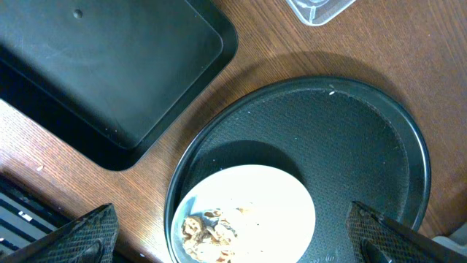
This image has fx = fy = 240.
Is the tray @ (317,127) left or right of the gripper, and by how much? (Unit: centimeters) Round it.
10 centimeters to the right
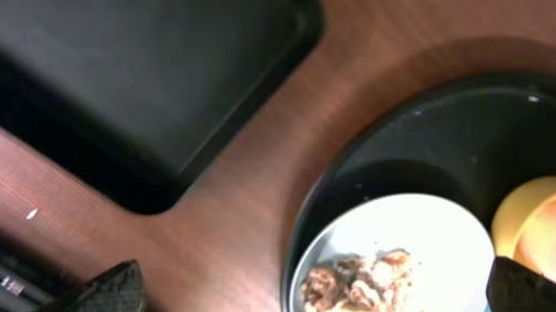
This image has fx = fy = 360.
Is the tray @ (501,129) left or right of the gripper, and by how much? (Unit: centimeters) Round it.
16 centimeters to the right
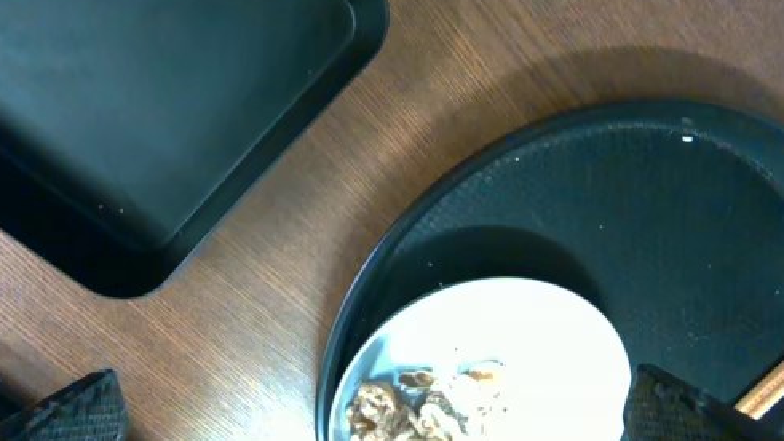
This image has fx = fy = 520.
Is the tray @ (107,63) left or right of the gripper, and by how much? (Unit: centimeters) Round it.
13 centimeters to the left
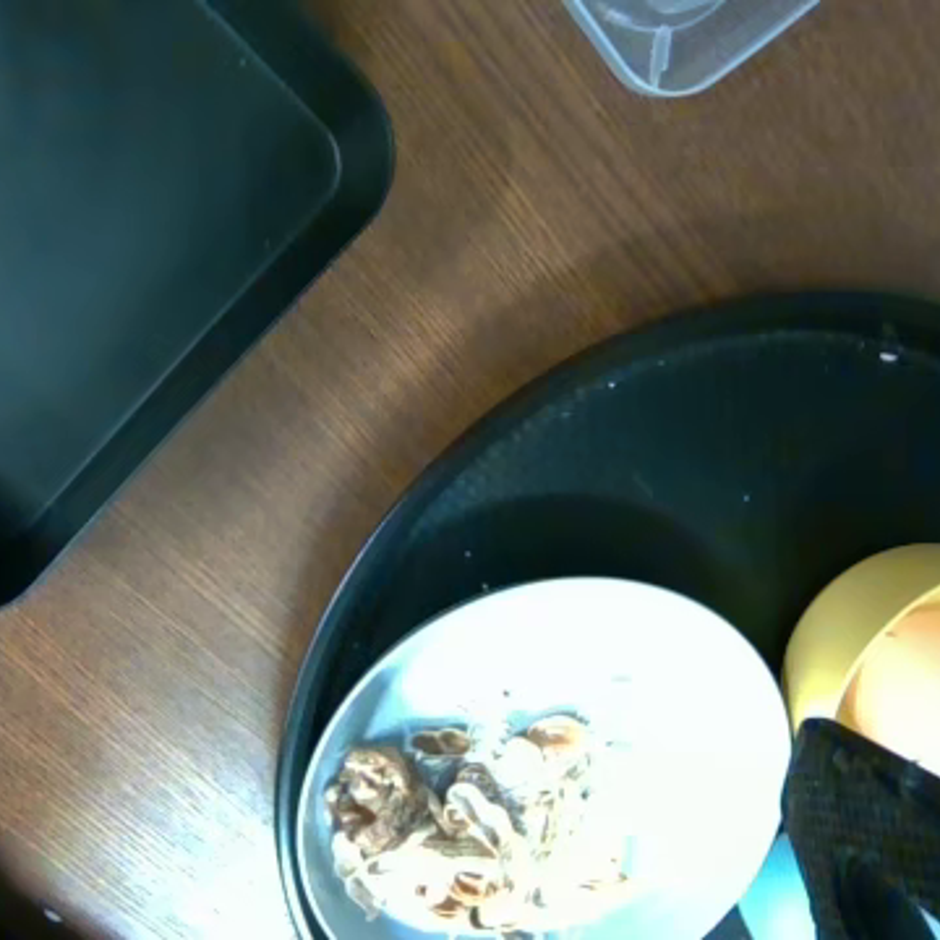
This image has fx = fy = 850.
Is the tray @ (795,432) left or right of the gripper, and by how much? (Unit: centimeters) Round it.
15 centimeters to the right
